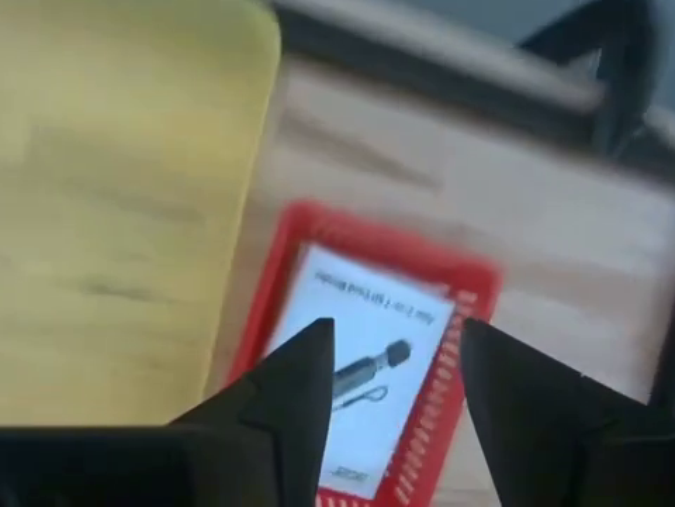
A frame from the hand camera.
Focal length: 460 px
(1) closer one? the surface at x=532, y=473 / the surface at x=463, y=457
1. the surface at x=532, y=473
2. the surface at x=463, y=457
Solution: 1
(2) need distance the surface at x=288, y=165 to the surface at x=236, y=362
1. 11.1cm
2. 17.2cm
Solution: 1
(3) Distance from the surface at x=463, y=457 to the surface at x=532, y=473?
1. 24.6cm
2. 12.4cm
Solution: 1
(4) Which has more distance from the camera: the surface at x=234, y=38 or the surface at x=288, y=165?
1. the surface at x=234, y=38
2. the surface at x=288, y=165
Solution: 2
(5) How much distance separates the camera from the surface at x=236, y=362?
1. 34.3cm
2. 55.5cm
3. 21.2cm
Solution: 3
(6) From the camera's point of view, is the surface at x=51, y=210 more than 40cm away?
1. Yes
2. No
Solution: 2
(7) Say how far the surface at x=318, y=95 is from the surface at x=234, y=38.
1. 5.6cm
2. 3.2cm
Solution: 1
